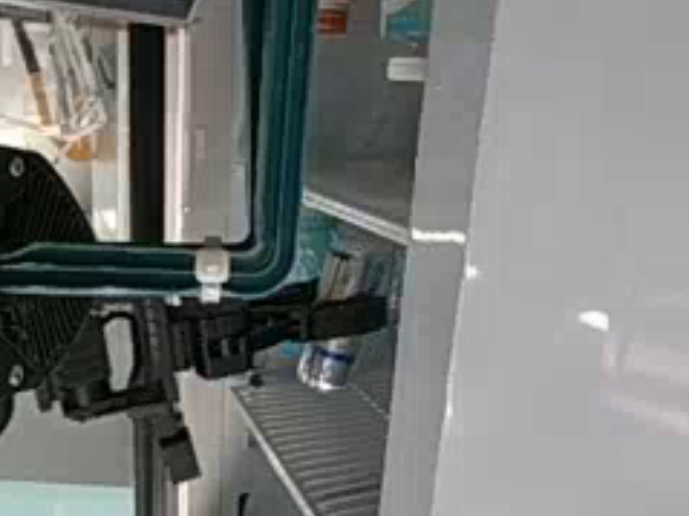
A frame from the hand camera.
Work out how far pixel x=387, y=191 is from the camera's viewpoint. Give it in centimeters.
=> 55.5 cm.
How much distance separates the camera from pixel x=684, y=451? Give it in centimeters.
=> 35.8 cm.
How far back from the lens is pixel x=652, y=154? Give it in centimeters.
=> 29.7 cm.
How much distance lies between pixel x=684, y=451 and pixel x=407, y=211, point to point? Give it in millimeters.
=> 218 mm.
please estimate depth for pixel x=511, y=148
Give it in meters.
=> 0.265 m.
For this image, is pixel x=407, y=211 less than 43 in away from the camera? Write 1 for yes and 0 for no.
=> 1
